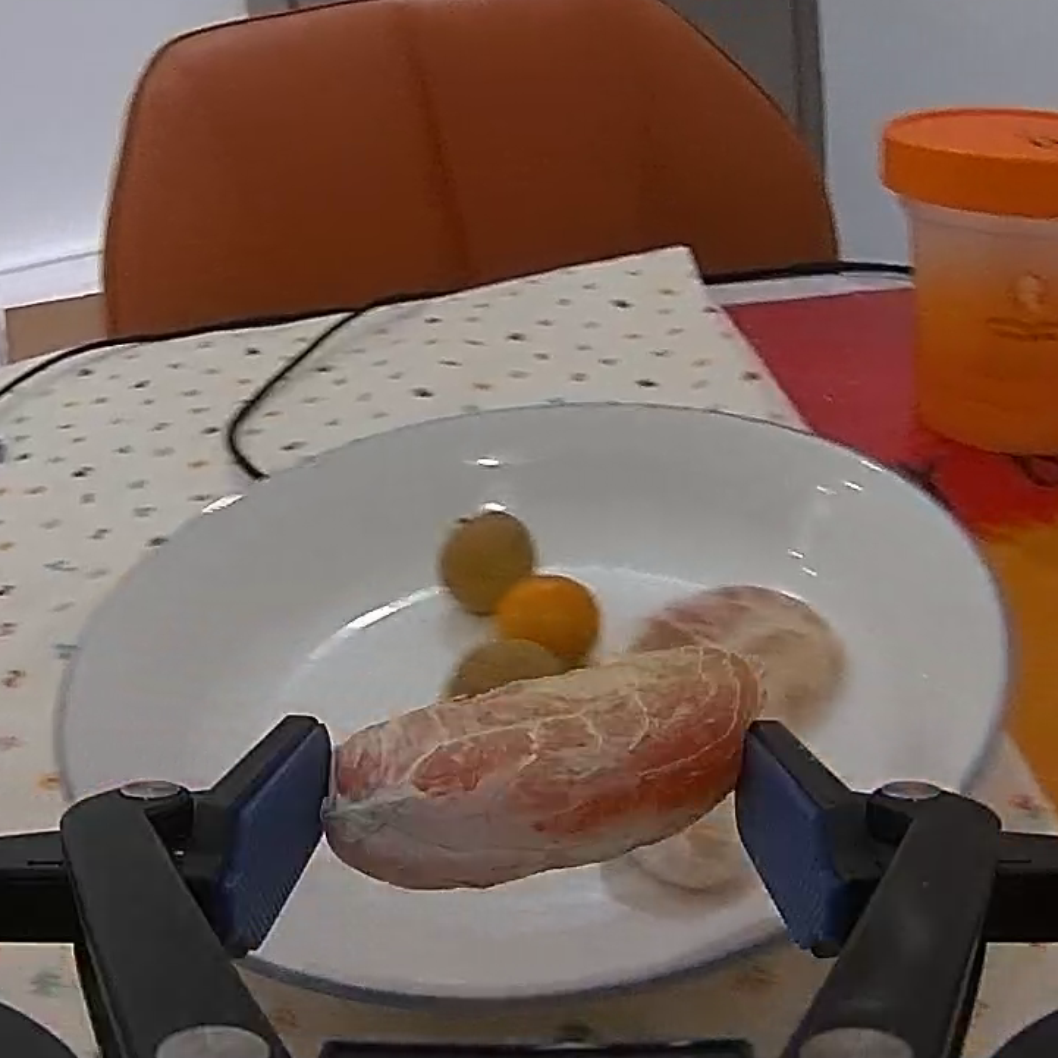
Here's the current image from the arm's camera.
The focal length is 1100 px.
Next, the distance between the plate at (214,625) and the orange-lidded jar at (1022,303).
[A] 0.265 m
[B] 0.130 m
Answer:
A
length the peeled pomelo segment please
[A] 0.032 m
[B] 0.052 m
Answer:
B
the peeled pomelo segment, width
[A] 0.012 m
[B] 0.023 m
Answer:
B
Need to know the nearer one: the plate or the peeled pomelo segment.
[A] the peeled pomelo segment
[B] the plate
Answer:
A
